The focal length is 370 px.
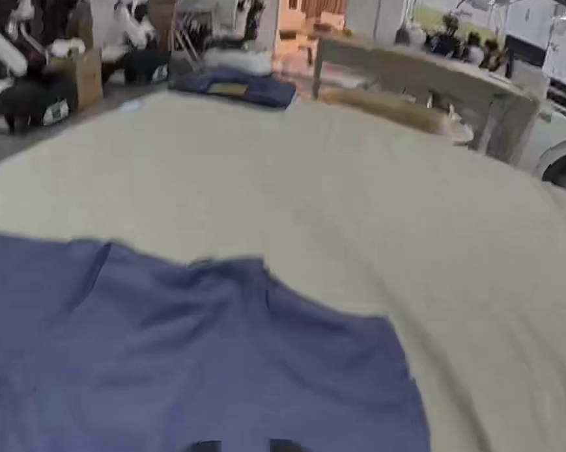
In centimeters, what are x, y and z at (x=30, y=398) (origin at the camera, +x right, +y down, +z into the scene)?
(-16.9, 11.2, 19.0)

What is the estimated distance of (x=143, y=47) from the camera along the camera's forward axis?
3067mm

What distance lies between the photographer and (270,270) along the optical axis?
34.5cm

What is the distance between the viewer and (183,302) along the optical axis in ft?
0.927

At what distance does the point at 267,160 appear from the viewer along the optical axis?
1.825ft

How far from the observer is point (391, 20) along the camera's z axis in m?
5.261

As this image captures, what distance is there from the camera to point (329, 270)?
36.0 centimetres

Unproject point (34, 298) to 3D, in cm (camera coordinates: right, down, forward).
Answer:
(-20.8, 5.6, 26.1)

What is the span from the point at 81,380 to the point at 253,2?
12.260ft

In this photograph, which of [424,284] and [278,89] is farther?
[278,89]

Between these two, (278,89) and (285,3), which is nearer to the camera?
(278,89)

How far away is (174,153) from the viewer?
0.535 meters

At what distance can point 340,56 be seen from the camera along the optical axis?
146.2 centimetres

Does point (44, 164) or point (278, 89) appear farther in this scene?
point (278, 89)

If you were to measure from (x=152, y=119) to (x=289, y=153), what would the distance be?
0.901ft

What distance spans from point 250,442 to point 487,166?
0.819 meters

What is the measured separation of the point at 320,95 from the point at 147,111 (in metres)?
1.152

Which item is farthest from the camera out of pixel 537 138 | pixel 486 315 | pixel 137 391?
pixel 537 138

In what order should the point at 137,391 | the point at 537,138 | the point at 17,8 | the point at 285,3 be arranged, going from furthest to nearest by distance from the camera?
the point at 285,3, the point at 17,8, the point at 537,138, the point at 137,391

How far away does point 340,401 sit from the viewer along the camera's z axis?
240 millimetres

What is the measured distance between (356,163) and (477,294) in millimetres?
308

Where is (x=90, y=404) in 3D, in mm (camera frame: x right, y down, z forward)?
(-124, 114, 199)

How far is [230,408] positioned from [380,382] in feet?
0.378
